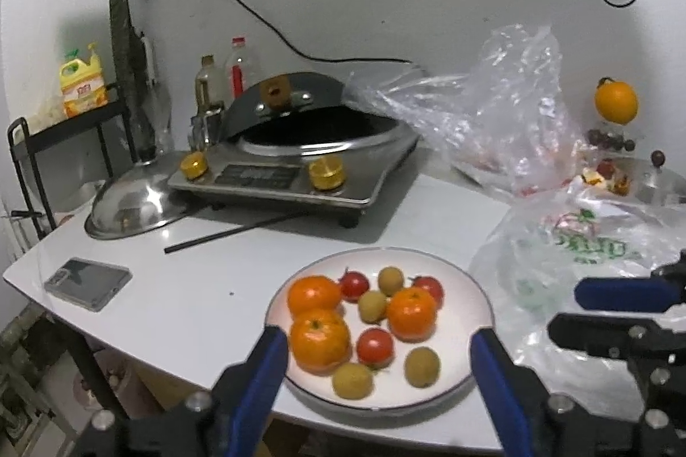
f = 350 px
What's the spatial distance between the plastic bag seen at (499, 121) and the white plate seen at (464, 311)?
Between the plastic bag seen at (499, 121) and the white plate seen at (464, 311), the distance is 30.5 centimeters.
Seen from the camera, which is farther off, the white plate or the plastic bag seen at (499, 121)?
Between the white plate and the plastic bag seen at (499, 121), the greater distance from the camera belongs to the plastic bag.
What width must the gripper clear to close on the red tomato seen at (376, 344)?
From the image, the width of the red tomato seen at (376, 344) is estimated at 2.6 centimeters.
